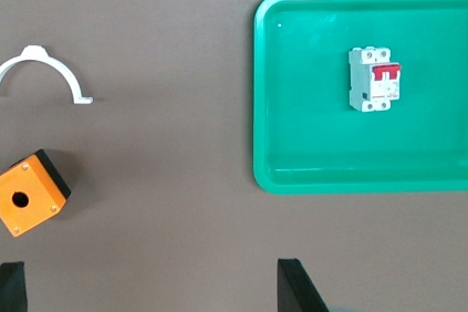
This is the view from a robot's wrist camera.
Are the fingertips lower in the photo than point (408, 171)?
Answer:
yes
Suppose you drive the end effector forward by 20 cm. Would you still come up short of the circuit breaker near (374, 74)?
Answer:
yes
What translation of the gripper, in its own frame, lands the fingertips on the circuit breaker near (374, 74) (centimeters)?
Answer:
right 24.3 cm, up 6.4 cm, forward 34.5 cm
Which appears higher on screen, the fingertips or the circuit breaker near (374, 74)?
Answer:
the circuit breaker near (374, 74)
